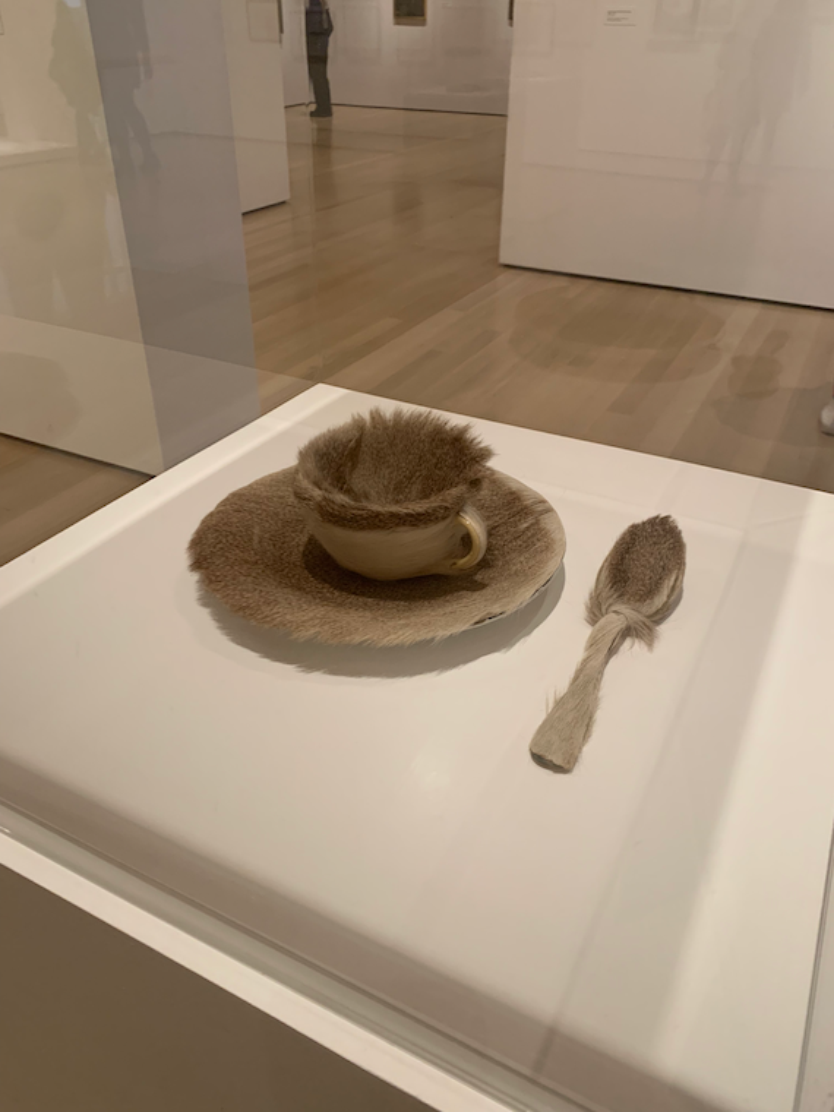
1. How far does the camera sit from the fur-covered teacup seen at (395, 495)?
~76.8 centimeters
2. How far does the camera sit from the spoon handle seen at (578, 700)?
~68.6 centimeters
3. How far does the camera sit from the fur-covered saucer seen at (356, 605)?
~70.6 centimeters
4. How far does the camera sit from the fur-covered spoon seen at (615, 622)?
~73.3 centimeters
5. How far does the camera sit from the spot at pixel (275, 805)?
~64.3 centimeters
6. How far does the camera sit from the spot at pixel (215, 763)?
~66.7 centimeters
